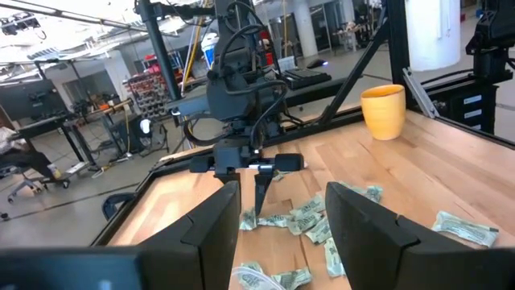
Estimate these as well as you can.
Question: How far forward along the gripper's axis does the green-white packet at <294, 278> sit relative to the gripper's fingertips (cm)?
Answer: 13.0 centimeters

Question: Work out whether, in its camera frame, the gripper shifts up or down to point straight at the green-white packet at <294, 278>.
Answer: down

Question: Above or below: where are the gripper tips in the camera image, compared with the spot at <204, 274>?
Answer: above

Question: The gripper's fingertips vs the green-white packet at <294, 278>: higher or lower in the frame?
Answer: higher

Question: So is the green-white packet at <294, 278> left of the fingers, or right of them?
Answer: right

